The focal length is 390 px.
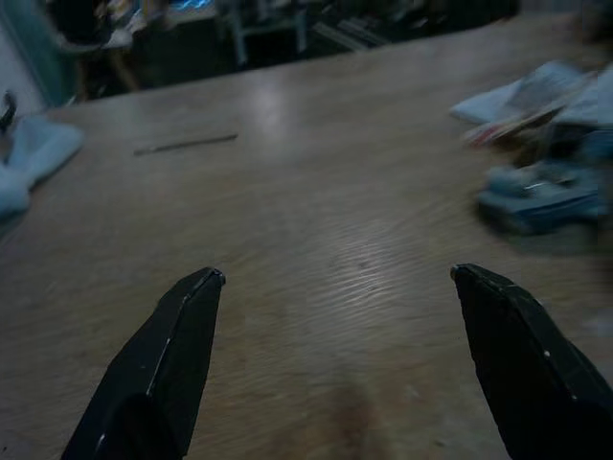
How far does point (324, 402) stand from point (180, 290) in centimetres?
8.5

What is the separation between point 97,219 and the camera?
255 millimetres

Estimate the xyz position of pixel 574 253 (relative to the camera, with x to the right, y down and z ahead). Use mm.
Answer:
(130, 12, 196)

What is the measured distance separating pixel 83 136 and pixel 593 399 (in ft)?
1.352

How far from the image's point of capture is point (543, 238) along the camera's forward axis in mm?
207

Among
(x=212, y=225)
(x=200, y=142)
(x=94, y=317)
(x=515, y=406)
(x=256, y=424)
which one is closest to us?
(x=515, y=406)

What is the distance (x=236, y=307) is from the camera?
0.188 metres

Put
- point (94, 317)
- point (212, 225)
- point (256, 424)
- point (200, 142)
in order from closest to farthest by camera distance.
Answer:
1. point (256, 424)
2. point (94, 317)
3. point (212, 225)
4. point (200, 142)

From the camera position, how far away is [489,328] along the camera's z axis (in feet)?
0.289

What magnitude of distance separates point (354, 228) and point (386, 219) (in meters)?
0.020

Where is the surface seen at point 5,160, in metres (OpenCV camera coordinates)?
(-0.236, -0.053, 0.300)

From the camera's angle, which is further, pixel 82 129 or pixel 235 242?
pixel 82 129

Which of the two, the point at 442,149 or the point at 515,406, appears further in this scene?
the point at 442,149

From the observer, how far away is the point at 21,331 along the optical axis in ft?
0.610

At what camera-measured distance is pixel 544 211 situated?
0.209m

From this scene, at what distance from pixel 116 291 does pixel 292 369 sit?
0.349 feet

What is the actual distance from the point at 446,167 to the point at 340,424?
19.2 centimetres

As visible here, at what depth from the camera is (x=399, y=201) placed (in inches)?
9.63

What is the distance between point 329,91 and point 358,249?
0.248 m

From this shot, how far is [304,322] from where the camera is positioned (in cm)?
17.7

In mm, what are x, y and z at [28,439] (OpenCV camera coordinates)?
(-106, 78, 146)

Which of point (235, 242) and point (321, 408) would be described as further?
point (235, 242)

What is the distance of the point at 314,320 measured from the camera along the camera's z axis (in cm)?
17.7
